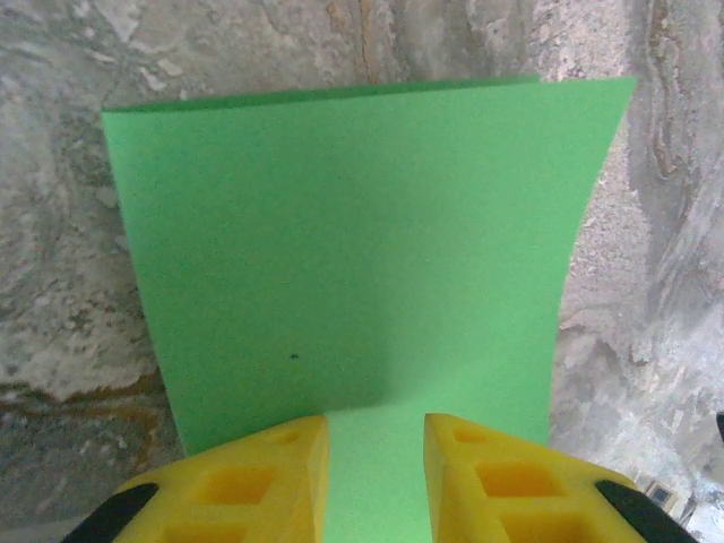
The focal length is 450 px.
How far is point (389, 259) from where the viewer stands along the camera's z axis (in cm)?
9.2

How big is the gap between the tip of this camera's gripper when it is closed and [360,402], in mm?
11

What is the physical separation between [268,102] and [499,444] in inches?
2.66

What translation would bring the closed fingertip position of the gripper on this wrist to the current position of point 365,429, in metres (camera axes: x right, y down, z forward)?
(-0.002, 0.003, 0.013)

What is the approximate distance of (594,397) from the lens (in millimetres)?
209

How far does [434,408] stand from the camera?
0.392 ft

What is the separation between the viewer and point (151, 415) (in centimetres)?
7.6

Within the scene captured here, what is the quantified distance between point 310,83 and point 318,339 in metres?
0.048

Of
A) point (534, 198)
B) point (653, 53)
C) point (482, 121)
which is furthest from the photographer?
point (653, 53)

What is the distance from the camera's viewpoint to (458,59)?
92 millimetres

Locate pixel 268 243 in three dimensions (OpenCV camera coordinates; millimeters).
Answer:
(-17, -5, 76)

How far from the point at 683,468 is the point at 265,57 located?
1.788 feet

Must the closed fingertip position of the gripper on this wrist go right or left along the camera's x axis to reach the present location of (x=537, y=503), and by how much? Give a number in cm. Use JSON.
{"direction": "right", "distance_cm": 2.1}

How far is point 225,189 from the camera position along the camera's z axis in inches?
2.69

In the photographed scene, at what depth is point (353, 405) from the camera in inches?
3.98

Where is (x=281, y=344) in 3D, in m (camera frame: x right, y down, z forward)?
(-0.016, 0.014, 0.084)

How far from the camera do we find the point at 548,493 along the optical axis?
0.216 feet

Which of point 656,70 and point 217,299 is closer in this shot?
point 217,299

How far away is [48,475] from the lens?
69mm

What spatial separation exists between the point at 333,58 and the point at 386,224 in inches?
1.24

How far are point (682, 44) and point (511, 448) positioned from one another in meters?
0.155

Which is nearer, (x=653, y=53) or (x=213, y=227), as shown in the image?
(x=213, y=227)

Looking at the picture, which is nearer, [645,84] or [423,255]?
[423,255]

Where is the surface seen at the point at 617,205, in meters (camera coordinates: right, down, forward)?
(0.089, -0.024, 0.158)

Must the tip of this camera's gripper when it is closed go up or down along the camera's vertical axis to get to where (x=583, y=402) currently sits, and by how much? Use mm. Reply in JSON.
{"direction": "down", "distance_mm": 24}

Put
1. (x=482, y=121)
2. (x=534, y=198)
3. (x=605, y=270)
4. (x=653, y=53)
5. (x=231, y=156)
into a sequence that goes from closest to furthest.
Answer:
(x=231, y=156) → (x=482, y=121) → (x=534, y=198) → (x=653, y=53) → (x=605, y=270)
